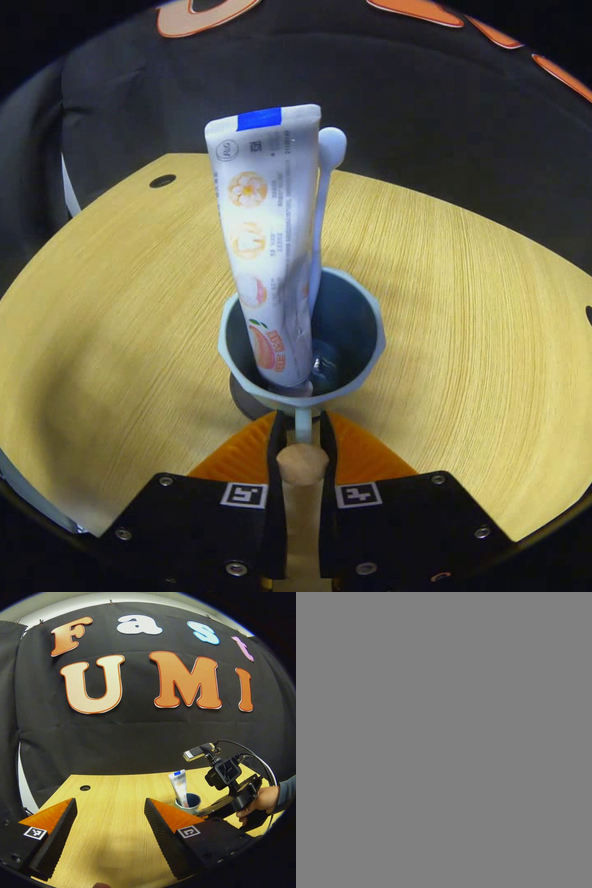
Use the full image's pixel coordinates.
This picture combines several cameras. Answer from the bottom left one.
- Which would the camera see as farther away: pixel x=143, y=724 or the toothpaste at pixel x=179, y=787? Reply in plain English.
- Pixel x=143, y=724 is further away.
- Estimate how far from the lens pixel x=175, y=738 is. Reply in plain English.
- Looks like 73.5 cm.
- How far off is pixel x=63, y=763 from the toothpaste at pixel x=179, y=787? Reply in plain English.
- Around 68.8 cm.
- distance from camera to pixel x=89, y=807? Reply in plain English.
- Somewhere near 44.7 cm.
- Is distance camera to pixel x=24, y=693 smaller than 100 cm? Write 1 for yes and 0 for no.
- 1
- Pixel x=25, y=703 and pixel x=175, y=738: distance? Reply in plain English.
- I'd say 92.6 cm.
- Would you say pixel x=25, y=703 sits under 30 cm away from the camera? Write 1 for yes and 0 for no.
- 0
